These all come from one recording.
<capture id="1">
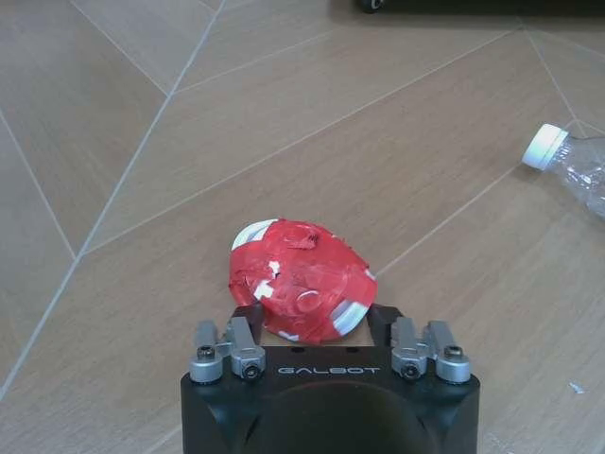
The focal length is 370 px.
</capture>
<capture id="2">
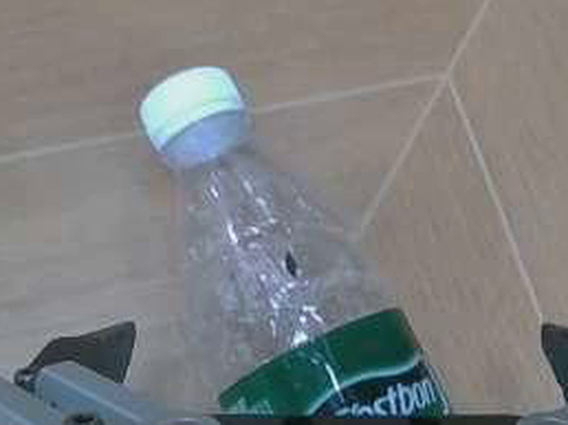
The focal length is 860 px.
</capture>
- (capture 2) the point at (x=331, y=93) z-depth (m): 0.324
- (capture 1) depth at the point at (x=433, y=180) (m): 0.303
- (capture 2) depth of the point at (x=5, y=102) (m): 0.305
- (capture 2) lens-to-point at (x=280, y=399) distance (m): 0.226
